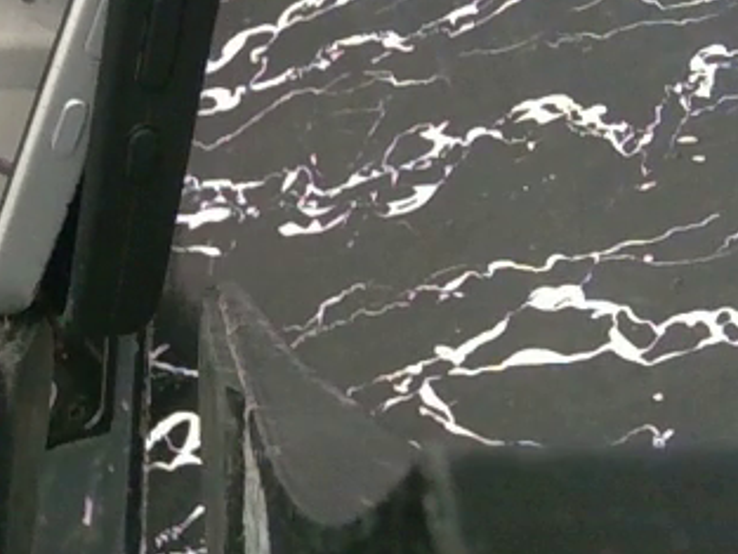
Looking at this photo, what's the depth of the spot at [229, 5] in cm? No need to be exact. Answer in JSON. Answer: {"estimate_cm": 63}
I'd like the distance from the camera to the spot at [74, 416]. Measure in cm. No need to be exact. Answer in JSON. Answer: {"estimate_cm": 47}
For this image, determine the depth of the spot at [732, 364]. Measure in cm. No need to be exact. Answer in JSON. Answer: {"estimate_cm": 39}
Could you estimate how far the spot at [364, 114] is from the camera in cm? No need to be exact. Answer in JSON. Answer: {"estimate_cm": 53}
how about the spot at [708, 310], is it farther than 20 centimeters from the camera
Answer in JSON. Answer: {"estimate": true}
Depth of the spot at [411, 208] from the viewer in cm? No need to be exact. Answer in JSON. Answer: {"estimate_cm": 48}
